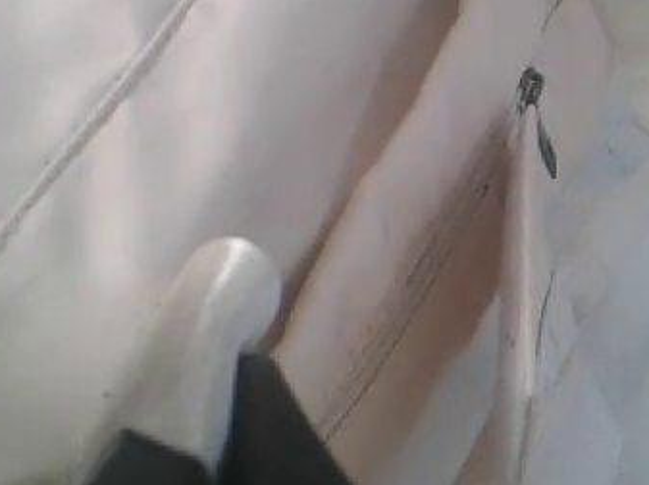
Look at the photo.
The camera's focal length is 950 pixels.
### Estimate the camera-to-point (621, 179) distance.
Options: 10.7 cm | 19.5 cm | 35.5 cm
35.5 cm

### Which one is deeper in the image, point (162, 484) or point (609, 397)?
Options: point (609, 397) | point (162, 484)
point (609, 397)

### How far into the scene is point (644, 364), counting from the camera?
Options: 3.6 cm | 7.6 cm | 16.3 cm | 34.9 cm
34.9 cm

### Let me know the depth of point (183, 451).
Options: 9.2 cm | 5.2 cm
9.2 cm

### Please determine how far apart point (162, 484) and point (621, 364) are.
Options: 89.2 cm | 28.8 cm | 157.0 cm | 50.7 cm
28.8 cm

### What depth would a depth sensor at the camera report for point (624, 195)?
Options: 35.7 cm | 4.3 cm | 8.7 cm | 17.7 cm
35.7 cm

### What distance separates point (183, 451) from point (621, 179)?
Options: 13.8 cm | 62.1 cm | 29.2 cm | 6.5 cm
29.2 cm

